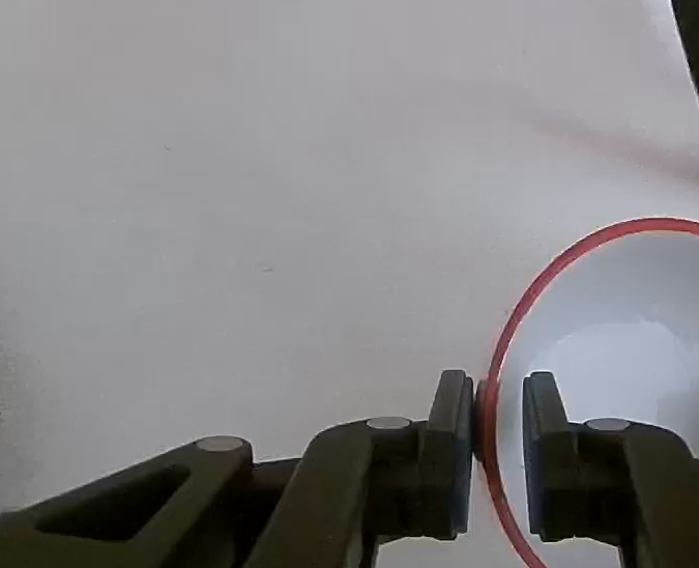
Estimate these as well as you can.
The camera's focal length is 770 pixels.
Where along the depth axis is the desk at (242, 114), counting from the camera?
275mm
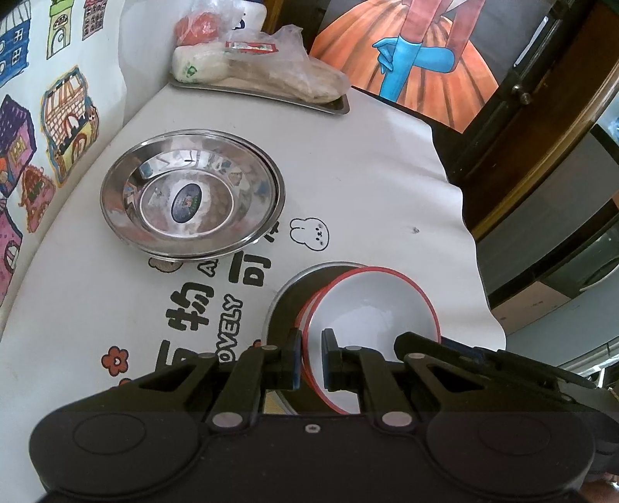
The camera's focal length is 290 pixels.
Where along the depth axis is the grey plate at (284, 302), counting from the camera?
176mm
